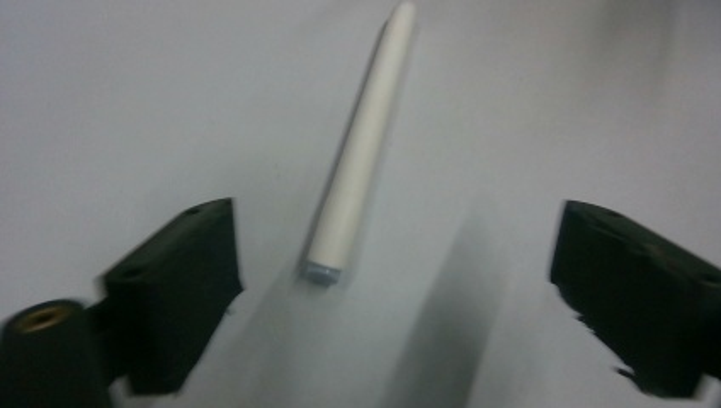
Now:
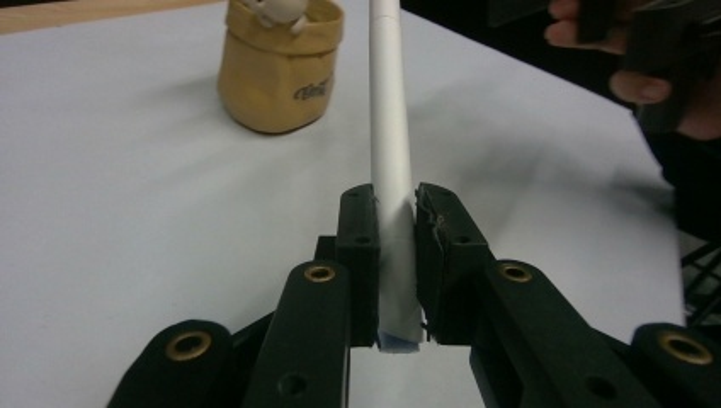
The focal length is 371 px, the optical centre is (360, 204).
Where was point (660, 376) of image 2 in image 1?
on the gripper
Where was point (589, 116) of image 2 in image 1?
out of view
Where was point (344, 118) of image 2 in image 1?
out of view
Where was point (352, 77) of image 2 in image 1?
out of view
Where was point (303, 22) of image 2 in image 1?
out of view
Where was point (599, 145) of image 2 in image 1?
out of view
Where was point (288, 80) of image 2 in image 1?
out of view
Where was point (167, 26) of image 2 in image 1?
out of view
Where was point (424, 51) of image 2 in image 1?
out of view
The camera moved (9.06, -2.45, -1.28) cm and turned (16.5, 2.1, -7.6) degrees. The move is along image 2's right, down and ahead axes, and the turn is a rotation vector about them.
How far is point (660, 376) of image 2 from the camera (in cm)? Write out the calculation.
Match in image 1: it moves with the camera, so can't triangulate
Depth by eye ≈ 5.2 cm
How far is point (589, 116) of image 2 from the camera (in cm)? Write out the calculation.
Match in image 1: out of view, so can't triangulate
Depth by eye ≈ 42.3 cm
